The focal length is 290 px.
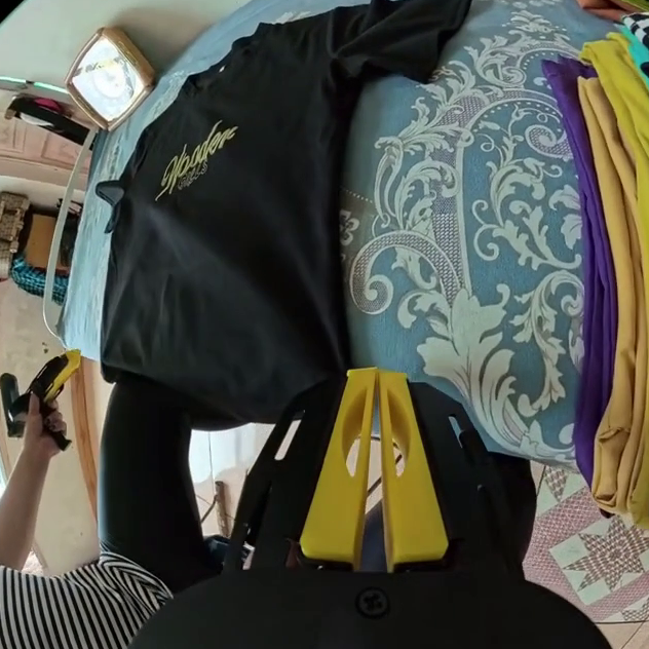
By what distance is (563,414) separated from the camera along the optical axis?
201mm

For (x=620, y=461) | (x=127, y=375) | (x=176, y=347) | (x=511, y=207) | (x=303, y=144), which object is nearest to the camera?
(x=620, y=461)

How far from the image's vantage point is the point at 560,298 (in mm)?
220

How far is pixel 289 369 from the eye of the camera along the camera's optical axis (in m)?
0.37

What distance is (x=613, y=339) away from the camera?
167mm

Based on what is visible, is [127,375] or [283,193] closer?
[283,193]

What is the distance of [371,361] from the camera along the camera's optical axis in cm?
31.7

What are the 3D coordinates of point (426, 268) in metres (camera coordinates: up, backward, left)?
(0.063, -0.297, -0.108)

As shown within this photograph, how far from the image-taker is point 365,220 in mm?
349

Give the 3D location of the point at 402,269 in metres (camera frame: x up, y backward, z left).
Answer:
(0.063, -0.312, -0.084)

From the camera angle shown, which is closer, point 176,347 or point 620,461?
point 620,461

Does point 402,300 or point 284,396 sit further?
point 284,396

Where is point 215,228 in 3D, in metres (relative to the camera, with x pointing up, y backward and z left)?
(0.171, -0.489, 0.193)

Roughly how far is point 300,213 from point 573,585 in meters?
1.64

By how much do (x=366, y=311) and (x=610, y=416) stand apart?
0.27m

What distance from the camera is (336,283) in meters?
0.35

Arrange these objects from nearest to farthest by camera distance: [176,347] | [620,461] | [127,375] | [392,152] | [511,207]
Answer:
1. [620,461]
2. [511,207]
3. [392,152]
4. [176,347]
5. [127,375]

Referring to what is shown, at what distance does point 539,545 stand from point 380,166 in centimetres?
140.7

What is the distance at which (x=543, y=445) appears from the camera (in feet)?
0.70

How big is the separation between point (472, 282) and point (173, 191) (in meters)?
0.69

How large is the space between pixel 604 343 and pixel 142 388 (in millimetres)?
824

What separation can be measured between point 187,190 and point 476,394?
68.2 cm

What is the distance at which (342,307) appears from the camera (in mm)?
343
